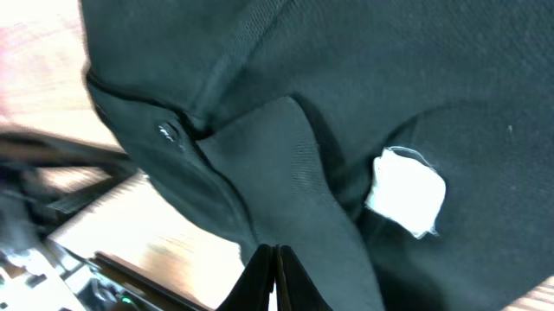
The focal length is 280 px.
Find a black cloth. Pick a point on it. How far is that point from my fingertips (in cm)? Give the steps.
Where the fingertips would meet: at (273, 257), depth ~ 9.5 cm
Black cloth: at (254, 159), depth ~ 16.3 cm
Forward = object depth - fingertip depth = 16.3 - 9.5 = 6.8 cm
Right of the fingertips ~ -1.1 cm
Down from the fingertips ~ -3.2 cm
Total distance = sqrt(forward**2 + right**2 + down**2) = sqrt(6.8**2 + (-1.1)**2 + (-3.2)**2) = 7.6 cm
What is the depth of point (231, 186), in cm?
18.0
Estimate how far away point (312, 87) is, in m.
0.13
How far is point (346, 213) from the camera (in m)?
0.15
